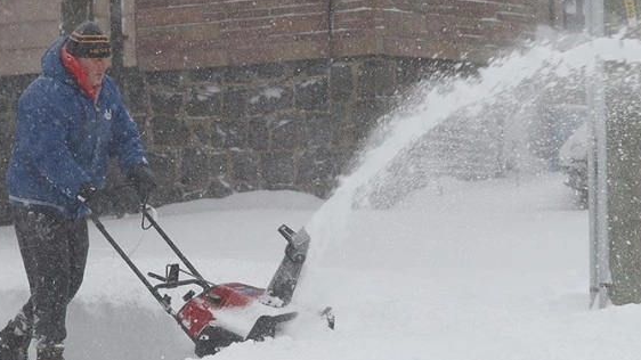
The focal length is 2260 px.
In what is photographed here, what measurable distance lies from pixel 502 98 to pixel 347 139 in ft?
4.86

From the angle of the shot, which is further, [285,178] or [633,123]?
[285,178]

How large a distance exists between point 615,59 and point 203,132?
10592 millimetres

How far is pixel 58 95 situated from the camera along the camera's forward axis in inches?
446

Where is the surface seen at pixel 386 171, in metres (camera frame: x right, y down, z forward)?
(0.53, -0.07, 18.15)

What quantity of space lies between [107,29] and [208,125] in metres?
1.43

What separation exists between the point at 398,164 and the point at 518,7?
10.6 feet

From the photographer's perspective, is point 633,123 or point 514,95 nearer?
point 633,123

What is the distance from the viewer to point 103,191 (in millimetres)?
11039

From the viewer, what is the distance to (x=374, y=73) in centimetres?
2036

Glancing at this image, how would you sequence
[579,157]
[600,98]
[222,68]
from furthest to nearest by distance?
[222,68], [579,157], [600,98]

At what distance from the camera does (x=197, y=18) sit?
21.6 metres

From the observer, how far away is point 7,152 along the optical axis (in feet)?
75.5

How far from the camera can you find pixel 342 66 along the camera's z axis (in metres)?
20.6

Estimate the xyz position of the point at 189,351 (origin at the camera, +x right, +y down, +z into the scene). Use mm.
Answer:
(-733, 964, 12696)

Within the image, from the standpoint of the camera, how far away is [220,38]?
70.4 ft

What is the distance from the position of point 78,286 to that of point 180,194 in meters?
9.68

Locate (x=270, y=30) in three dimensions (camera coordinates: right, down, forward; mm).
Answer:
(-462, -1397, 21063)

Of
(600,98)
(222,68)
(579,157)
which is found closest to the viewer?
(600,98)

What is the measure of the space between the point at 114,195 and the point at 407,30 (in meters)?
9.82

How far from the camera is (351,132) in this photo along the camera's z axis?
20553 millimetres

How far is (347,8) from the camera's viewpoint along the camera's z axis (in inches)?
805

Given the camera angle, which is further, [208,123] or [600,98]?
[208,123]
